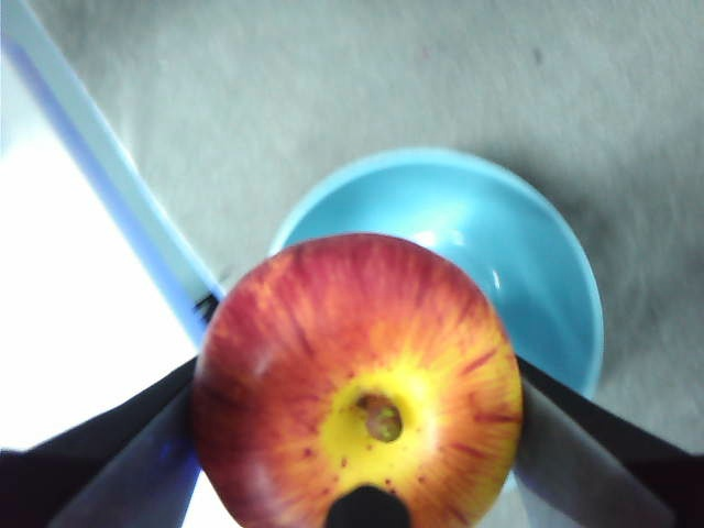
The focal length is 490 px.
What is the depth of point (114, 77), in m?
0.250
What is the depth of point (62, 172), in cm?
25.7
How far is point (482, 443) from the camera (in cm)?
9.1
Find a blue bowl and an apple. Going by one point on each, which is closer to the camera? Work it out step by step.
Blue bowl: pixel (446, 200), depth ≈ 19.7 cm
Apple: pixel (358, 365), depth ≈ 8.8 cm
Compare the depths: 8.8 < 19.7
Closer: apple
